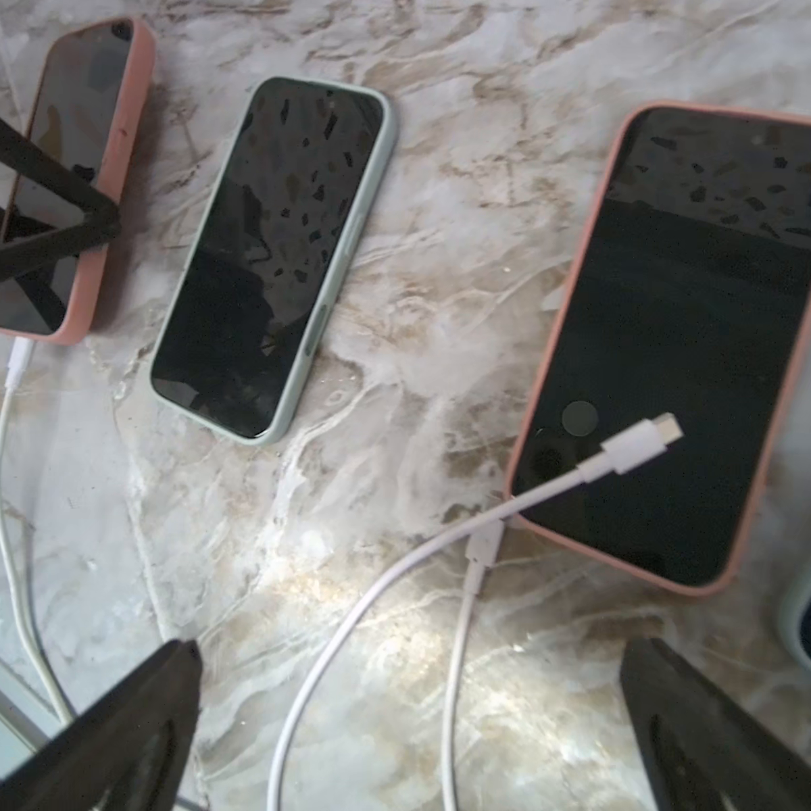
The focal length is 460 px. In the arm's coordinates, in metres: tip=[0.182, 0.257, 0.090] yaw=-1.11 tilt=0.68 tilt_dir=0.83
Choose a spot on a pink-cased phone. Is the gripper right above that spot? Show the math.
Pink-cased phone: pixel (721, 581)
Spot straight below the gripper: (476, 589)
Gap right in the image: about 0.076 m
Gap up in the image: about 0.007 m
Image right, in the arm's axes = (cos(yaw), sin(yaw)) = (cos(-1.11), sin(-1.11)) = (0.445, -0.896)
Image up, in the arm's axes = (-sin(yaw), cos(yaw)) = (0.896, 0.445)
Move = gap right * image right + gap up * image up = 0.076 * (0.445, -0.896) + 0.007 * (0.896, 0.445) = (0.040, -0.065) m
Goal = tip + move = (0.182, 0.257) + (0.040, -0.065) = (0.222, 0.192) m
Length of the move = sqrt(0.040^2 + (-0.065)^2) = 0.076 m
Lined up (within 0.02 m)? 0.076 >= 0.02, so no
